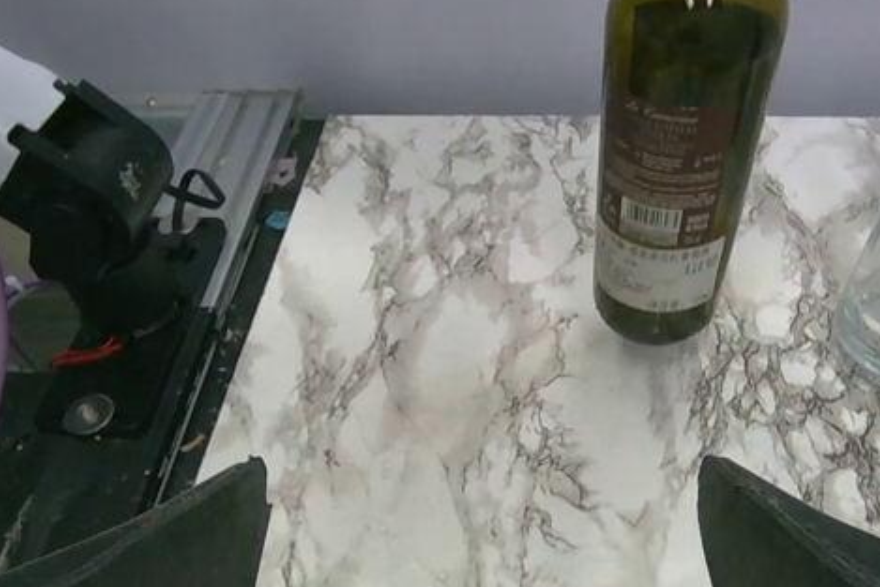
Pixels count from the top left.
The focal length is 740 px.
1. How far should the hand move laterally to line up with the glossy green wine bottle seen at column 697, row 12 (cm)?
Right 7.9 centimeters.
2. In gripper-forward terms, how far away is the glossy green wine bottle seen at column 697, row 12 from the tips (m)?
About 0.207 meters.
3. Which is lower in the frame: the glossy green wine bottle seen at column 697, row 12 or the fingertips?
The fingertips.
